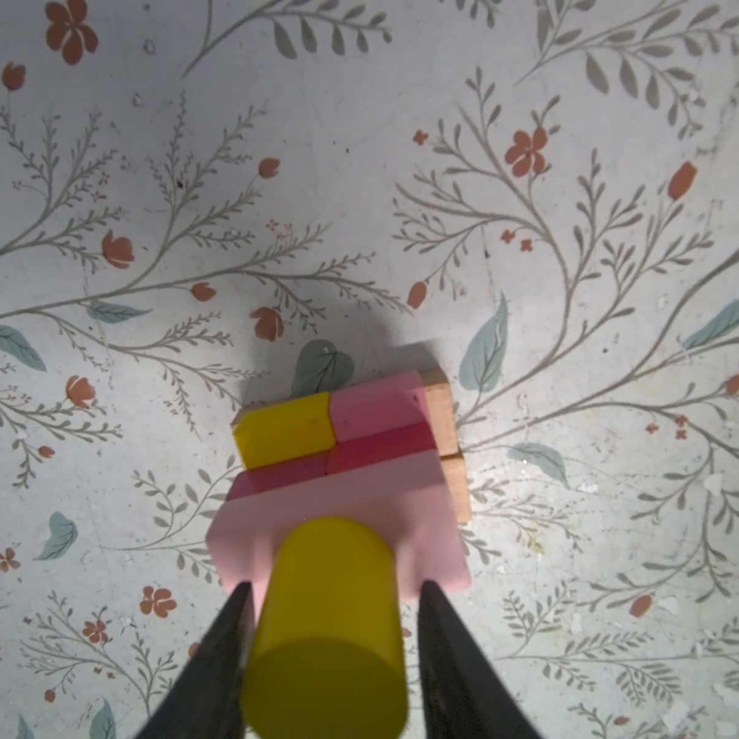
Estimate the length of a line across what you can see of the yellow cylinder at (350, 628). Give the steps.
Actual size ≈ 2.6 cm
Edge pixels: (257, 628), (401, 628)
Apparent size = 401 - 257 = 144 px
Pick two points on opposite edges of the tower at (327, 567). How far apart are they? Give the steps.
Actual size ≈ 5.9 cm
Edge pixels: (225, 586), (461, 544)
Apparent size = √((461 - 225)² + (586 - 544)²) = 240 px
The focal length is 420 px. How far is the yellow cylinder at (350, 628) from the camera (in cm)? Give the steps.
Depth = focal length × actual size / apparent size = 420 × 2.6 / 144 = 7.6 cm
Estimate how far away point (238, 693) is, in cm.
7.8
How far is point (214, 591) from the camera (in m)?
0.181
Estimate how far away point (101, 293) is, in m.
0.147
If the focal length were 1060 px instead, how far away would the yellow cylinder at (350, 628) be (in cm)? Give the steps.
Depth = focal length × actual size / apparent size = 1060 × 2.6 / 144 = 19.1 cm
